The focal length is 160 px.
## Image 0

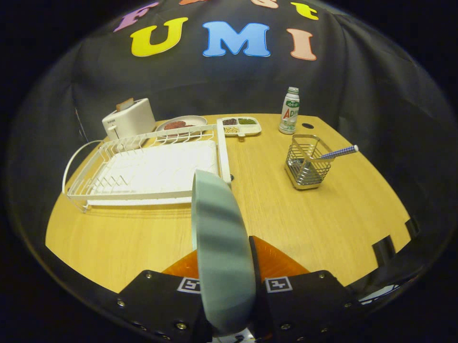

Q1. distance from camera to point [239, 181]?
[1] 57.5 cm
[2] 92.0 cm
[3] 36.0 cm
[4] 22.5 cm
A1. 3

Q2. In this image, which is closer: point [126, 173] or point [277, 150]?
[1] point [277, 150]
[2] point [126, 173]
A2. 2

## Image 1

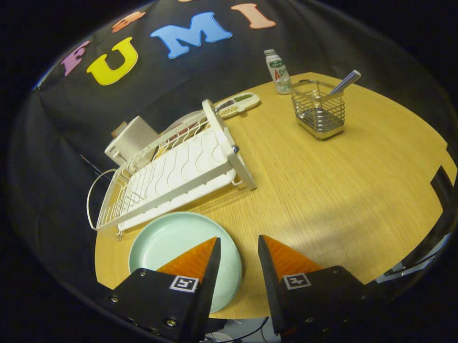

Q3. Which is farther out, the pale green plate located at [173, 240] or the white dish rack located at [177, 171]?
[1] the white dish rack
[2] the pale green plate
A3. 1

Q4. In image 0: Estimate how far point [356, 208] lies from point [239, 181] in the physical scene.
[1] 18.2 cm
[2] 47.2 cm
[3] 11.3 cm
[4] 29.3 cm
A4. 4

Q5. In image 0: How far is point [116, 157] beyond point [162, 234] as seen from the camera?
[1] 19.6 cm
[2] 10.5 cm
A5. 1

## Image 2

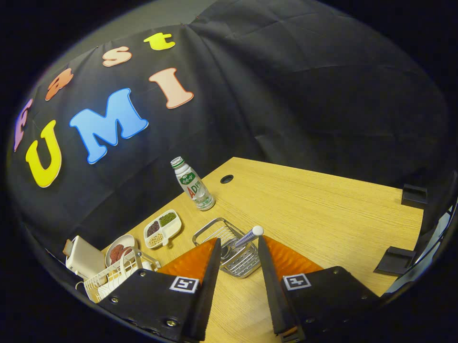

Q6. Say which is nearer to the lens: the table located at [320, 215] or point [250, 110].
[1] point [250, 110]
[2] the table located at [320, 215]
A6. 2

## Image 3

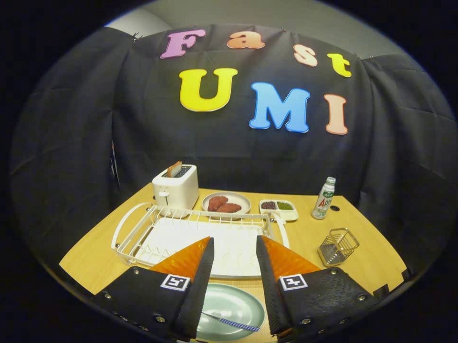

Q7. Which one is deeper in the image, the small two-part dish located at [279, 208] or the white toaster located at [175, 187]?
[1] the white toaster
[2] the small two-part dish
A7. 2

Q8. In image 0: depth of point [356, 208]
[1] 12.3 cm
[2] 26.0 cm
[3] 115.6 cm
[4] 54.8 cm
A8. 2

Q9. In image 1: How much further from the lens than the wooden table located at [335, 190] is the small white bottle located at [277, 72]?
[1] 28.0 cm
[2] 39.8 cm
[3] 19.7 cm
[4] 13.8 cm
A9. 3

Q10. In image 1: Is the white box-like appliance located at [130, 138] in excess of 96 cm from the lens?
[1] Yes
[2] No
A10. 2

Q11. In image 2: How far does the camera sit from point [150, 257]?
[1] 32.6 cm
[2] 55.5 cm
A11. 1

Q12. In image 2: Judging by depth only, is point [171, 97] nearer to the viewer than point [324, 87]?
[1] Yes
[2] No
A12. 2

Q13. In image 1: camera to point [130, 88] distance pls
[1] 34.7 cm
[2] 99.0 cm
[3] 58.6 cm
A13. 3

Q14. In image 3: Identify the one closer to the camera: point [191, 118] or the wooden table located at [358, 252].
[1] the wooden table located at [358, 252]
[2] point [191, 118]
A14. 1

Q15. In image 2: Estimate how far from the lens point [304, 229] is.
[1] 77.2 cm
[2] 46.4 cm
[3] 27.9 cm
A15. 3

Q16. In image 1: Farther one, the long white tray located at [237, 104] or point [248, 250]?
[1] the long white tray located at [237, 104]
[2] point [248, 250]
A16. 1

